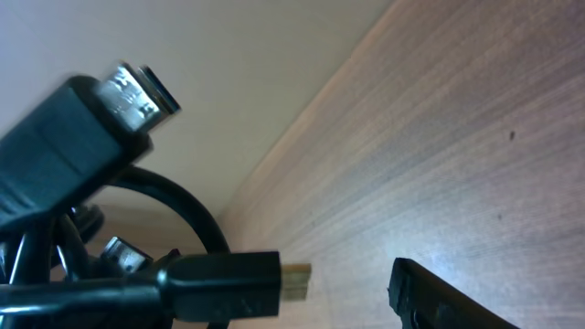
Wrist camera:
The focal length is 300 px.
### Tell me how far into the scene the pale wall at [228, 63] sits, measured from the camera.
47.6 centimeters

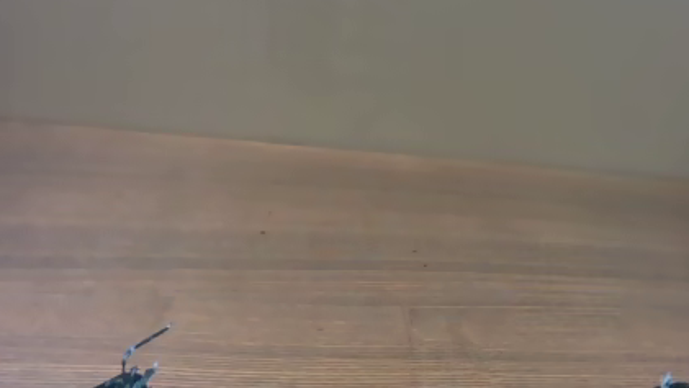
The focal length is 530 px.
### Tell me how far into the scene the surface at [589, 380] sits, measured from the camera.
32.9 centimeters

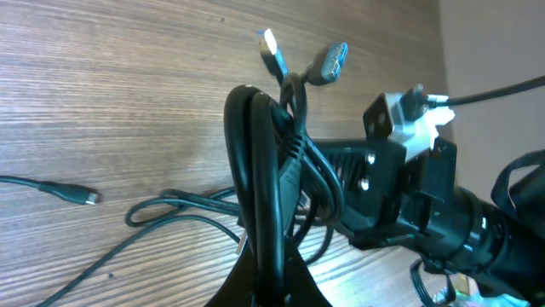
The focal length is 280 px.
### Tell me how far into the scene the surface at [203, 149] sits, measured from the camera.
33.3 centimeters

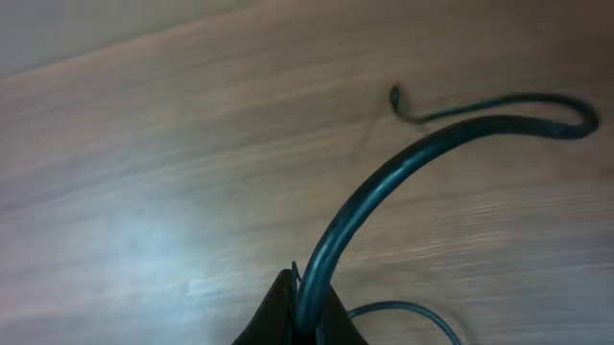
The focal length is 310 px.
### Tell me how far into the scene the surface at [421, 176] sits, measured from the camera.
31.0 centimeters

